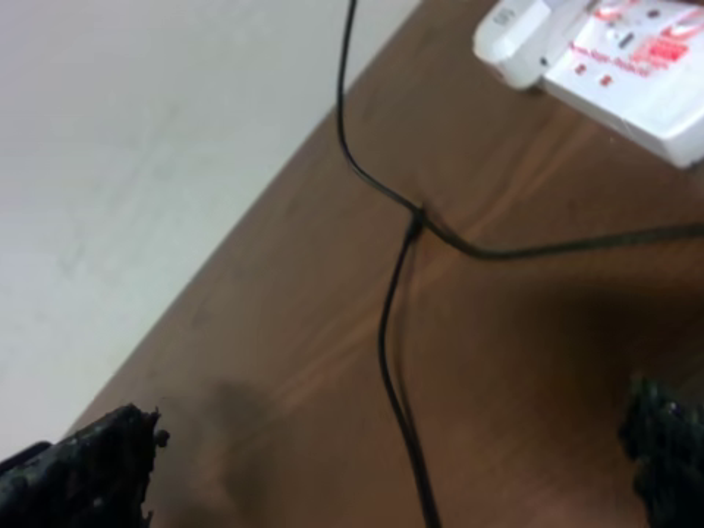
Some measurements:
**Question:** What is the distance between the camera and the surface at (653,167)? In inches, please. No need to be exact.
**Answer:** 9 inches

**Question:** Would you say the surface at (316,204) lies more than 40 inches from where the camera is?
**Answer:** nope

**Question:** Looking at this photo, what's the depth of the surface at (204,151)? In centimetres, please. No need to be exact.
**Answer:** 59 centimetres

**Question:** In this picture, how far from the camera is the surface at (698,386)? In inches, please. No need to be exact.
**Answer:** 7 inches

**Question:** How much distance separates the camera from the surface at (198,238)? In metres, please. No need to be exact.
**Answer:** 0.66 metres

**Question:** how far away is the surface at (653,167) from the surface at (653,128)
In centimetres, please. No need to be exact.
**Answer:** 2 centimetres

